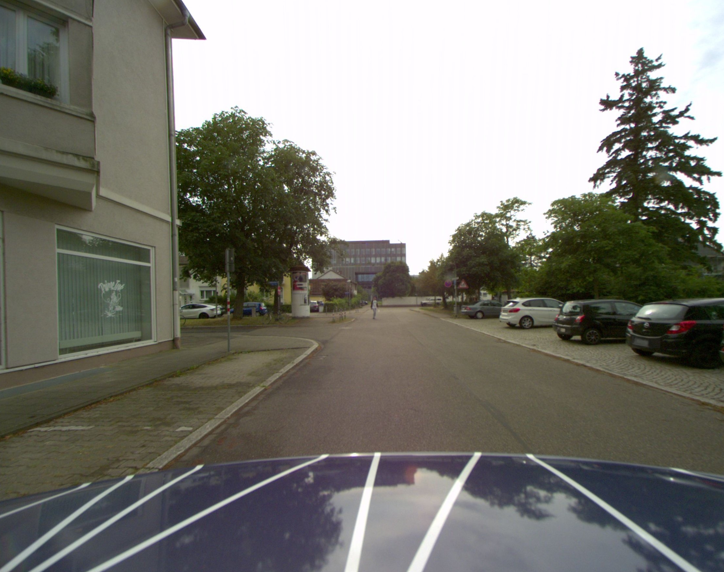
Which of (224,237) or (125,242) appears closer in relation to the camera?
(125,242)

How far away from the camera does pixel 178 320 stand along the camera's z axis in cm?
951

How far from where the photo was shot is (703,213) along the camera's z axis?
28843mm

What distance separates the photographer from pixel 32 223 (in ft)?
19.0

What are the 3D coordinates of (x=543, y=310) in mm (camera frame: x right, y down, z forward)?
(9091, 1234, 14234)

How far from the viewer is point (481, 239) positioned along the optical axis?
25.2 meters

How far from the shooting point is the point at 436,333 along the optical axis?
553 inches

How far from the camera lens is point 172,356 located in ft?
28.9

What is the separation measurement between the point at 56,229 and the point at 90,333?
240 centimetres

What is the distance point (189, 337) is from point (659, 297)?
29.5 m

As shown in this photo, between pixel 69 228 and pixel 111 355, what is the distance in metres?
2.89

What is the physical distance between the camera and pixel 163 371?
694cm

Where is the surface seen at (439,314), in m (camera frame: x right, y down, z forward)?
(7.67, 2.86, 28.49)

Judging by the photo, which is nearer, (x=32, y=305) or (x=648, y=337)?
(x=32, y=305)

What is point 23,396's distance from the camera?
17.4 feet

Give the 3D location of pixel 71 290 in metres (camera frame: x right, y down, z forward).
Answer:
(-6.24, 0.12, 6.79)

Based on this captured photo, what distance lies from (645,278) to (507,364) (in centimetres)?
2130

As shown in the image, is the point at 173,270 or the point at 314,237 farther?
the point at 314,237

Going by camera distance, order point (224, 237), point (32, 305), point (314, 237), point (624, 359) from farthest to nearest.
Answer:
point (314, 237) > point (224, 237) > point (624, 359) > point (32, 305)

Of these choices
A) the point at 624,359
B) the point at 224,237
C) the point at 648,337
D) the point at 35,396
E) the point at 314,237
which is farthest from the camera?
the point at 314,237

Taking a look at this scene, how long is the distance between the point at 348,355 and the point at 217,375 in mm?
3537

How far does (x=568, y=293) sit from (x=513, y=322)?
60.0ft

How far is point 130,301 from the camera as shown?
8.30 metres
